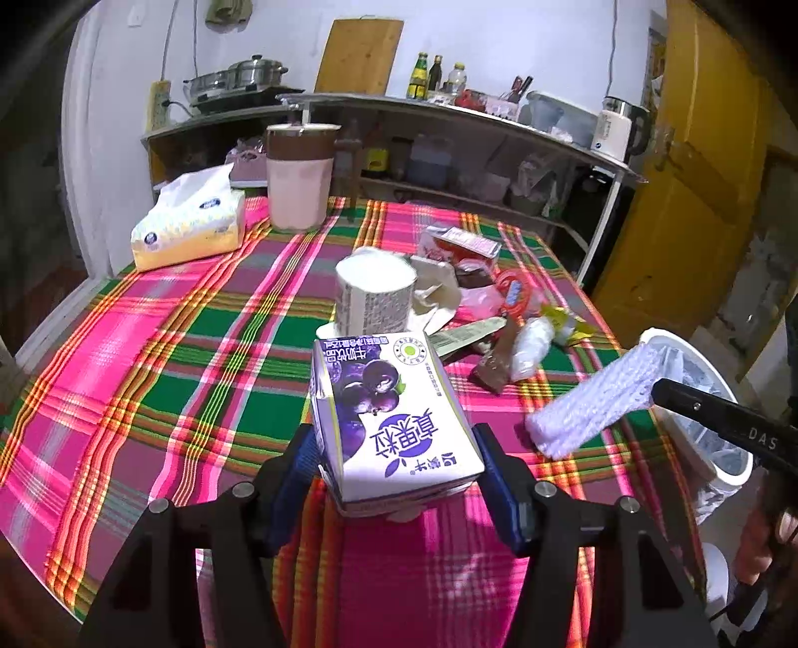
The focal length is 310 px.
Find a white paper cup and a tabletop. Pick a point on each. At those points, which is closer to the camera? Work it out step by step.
White paper cup: pixel (375, 294), depth: about 17.0 cm
Tabletop: pixel (150, 319), depth: about 20.4 cm
Compare the depths: 17.0 < 20.4
Answer: white paper cup
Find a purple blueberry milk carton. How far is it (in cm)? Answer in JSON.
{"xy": [394, 414], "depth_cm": 10.4}
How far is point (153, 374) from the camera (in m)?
0.167
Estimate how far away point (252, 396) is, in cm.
17.3
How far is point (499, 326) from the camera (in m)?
0.221
